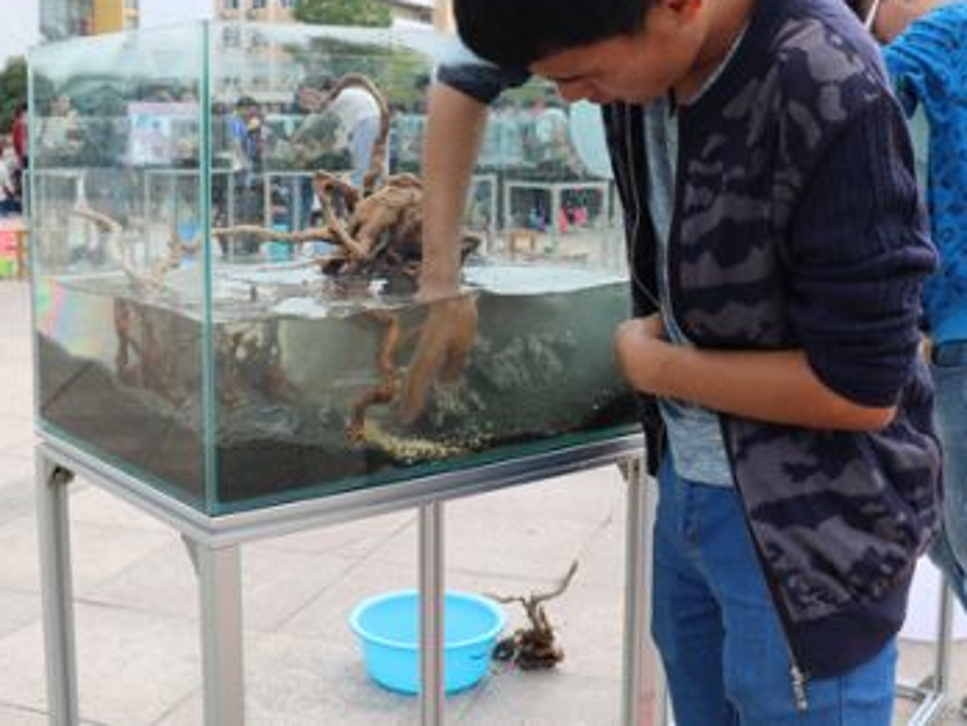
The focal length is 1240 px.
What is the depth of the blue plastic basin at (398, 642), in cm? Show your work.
Edge pixels: (349, 621), (507, 621)
True size ≈ 38.9 cm
Size in pixels = 507 - 349 = 158 px
Distance = focal length · true size / size in pixels = 1240 · 38.9 / 158 = 305.3 cm
